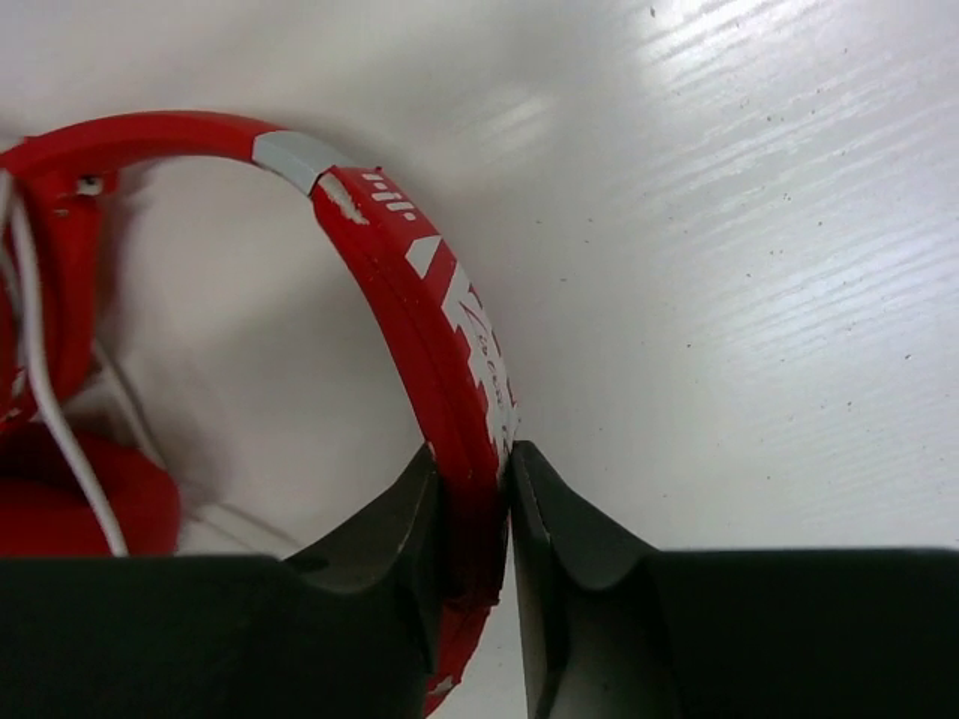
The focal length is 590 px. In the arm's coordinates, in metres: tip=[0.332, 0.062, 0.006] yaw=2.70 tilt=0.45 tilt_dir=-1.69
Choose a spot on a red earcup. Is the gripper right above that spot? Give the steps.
Red earcup: at (48, 520)
Going straight down, the gripper lands at: (479, 452)
Error right in the picture ≈ -0.115 m
Error up in the picture ≈ -0.021 m
Picture right, in the arm's axes = (cos(yaw), sin(yaw)) = (cos(2.70), sin(2.70)) = (-0.904, 0.427)
Picture up, in the arm's axes = (-sin(yaw), cos(yaw)) = (-0.427, -0.904)
Move = error right × picture right + error up × picture up = -0.115 × (-0.904, 0.427) + (-0.021) × (-0.427, -0.904) = (0.113, -0.030) m
New position = tip + move = (0.332, 0.062) + (0.113, -0.030) = (0.445, 0.032) m
Distance to move = √(0.113² + (-0.030)²) = 0.117 m
Lined up (within 0.02 m)? 0.117 ≥ 0.02, so no
